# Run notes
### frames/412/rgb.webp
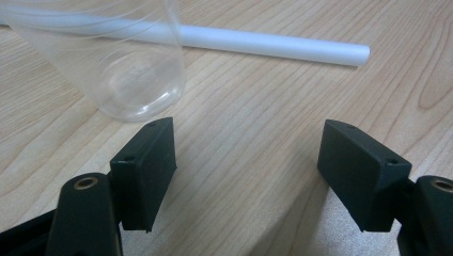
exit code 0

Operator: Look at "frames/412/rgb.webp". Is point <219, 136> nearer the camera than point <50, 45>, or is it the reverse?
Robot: point <219, 136>
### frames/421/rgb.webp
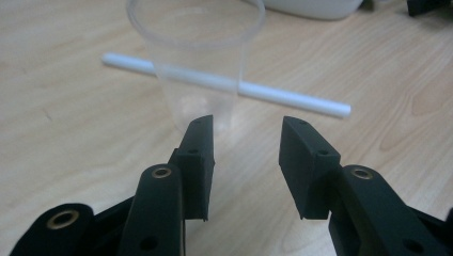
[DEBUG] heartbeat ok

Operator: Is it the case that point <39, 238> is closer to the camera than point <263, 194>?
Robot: yes
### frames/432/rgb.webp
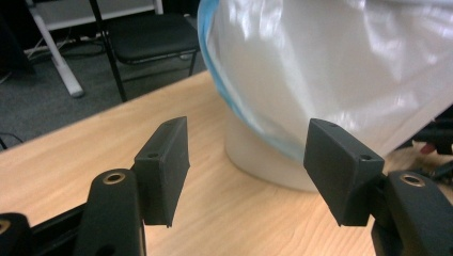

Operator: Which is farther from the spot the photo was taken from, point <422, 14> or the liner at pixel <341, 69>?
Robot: liner at pixel <341, 69>
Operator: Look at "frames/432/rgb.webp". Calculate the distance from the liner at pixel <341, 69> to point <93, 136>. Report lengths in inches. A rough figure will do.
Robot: 14
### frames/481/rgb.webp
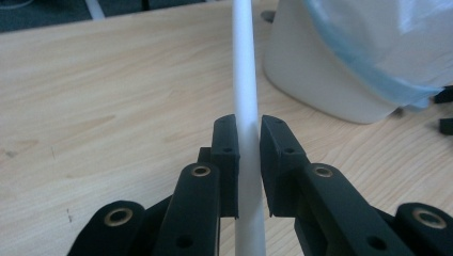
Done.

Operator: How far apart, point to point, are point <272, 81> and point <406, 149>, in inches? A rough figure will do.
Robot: 7
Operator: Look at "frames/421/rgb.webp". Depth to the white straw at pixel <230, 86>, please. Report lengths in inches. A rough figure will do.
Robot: 6
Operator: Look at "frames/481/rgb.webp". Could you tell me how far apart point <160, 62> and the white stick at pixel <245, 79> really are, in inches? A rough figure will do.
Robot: 9
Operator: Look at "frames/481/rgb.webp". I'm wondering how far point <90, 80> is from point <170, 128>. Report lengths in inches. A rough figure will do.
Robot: 5
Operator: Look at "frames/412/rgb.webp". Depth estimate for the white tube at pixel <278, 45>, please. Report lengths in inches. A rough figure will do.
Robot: 5
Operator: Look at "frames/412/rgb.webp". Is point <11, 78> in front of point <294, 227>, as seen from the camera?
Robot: no
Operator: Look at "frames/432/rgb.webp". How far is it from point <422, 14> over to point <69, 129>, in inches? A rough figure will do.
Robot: 17
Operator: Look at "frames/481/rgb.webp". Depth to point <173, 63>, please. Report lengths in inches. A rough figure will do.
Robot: 12
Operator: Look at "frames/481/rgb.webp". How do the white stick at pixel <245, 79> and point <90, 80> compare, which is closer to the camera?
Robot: white stick at pixel <245, 79>
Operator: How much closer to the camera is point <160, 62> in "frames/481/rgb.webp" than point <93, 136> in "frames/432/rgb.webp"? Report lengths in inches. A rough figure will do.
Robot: 2
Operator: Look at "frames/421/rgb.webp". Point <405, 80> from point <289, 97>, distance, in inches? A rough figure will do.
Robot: 5
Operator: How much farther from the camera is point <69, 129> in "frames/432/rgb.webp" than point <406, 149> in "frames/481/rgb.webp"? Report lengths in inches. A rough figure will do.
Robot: 4
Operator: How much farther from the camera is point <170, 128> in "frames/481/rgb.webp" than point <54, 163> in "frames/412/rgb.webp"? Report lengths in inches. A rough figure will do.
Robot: 6
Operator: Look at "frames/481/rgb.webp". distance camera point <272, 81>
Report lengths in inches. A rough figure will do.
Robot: 12
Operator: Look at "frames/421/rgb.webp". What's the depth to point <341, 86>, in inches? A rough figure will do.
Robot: 9
